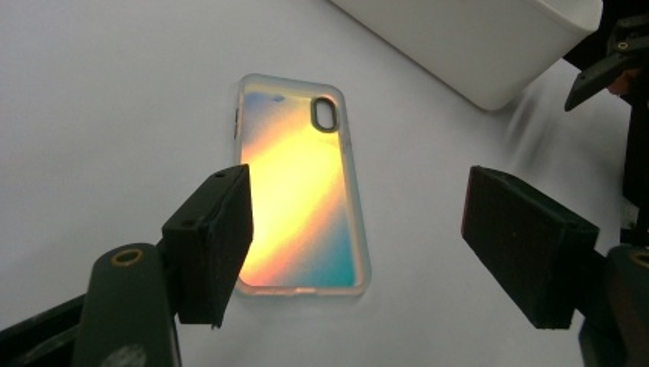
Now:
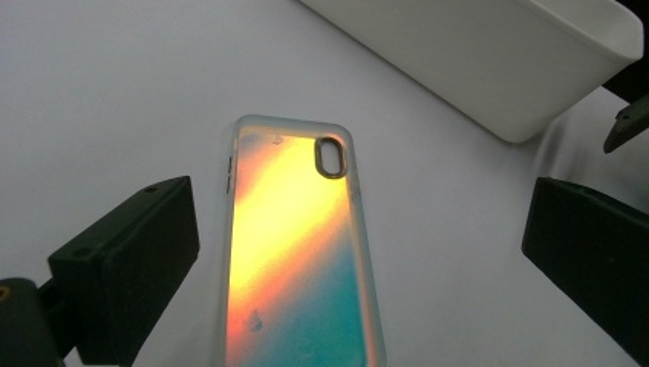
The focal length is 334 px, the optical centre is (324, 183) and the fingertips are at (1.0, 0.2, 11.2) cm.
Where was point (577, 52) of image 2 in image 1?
[543, 25]
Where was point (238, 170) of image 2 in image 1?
[243, 121]
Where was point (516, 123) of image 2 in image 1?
[490, 92]
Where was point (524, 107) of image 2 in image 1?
[497, 77]
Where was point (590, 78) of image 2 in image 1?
[553, 50]
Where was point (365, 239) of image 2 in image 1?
[354, 182]
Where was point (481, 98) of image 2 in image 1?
[460, 68]
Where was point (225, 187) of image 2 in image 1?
[233, 133]
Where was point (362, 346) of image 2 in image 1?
[351, 265]
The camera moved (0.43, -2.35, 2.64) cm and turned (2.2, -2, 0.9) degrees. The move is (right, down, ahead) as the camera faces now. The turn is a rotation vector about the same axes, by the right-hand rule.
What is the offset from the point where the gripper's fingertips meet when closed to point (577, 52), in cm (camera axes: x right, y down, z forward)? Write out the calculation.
Same point in image 1: (543, 25)
Lens distortion: small
Without the rotation = (543, 25) rotated by (-2.2, 2, -0.9) degrees = (554, 33)
Parallax in x = 554 − 577 = -23 px
Pixels from centre = 554 − 324 = 230 px
Depth = (focal length × move right − pixels from centre × move ahead) / parallax = (334 × 0.43 − 230 × 2.64) / (-23) = (143.62 − 607.2) / (-23) = -463.58 / (-23) = 20.2 cm
Right of the camera ≈ 15.5 cm
Down from the camera ≈ -8.0 cm
From the fingertips = (right, down, depth) − fingertips = (15.5, -8.0, 20.2) − (1.0, 0.2, 11.2) = (14.5, -8.2, 9.0) cm
Between the fingers? no
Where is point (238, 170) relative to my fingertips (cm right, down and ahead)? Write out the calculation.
Same point in image 1: (243, 121)
Lens distortion: small
Without the rotation = (243, 121) rotated by (-2.2, 2, -0.9) degrees = (255, 136)
Parallax in y = 136 − 170 = -34 px
Pixels from centre = 136 − 183 = -47 px
Depth = (focal length × move down − pixels from centre × move ahead) / parallax = (334 × (-2.35) − (-47) × 2.64) / (-34) = (-784.9 − (-124.08)) / (-34) = -660.82 / (-34) = 19.4 cm
Right of the camera = (x − centre x) × depth / focal length = (238 − 324) × 19.4 / 334 = -5.0 cm
Down from the camera = (y − centre y) × depth / focal length = (170 − 183) × 19.4 / 334 = -0.8 cm
From the fingertips = (right, down, depth) − fingertips = (-5.0, -0.8, 19.4) − (1.0, 0.2, 11.2) = (-6.0, -1.0, 8.2) cm
Between the fingers? no
